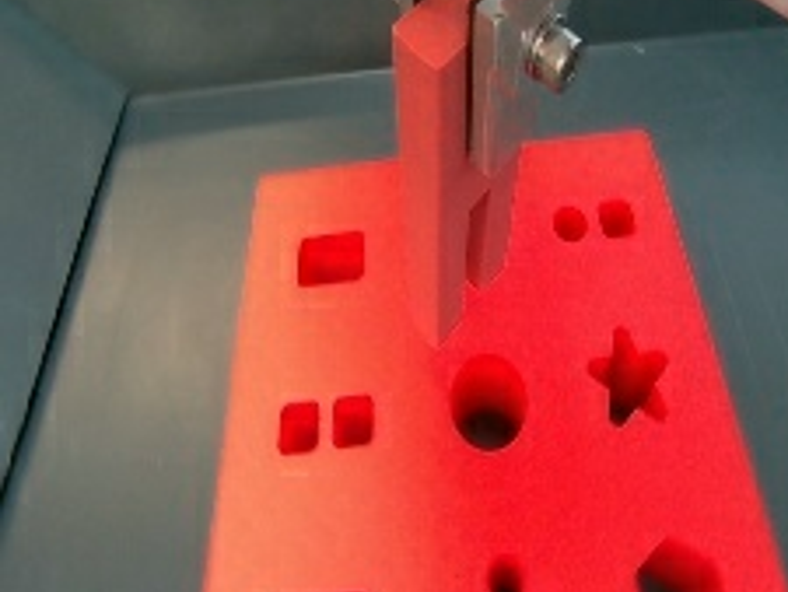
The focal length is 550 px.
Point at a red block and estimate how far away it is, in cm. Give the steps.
Location: (569, 485)
Opposite edges: (232, 402), (726, 402)
Size in pixels = 726 - 232 = 494 px
Real size ≈ 22.5 cm
Distance from the camera = focal length · real size / size in pixels = 550 · 22.5 / 494 = 25.1 cm
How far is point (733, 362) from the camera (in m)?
0.302
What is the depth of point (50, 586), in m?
0.268
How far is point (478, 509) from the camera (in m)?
0.227
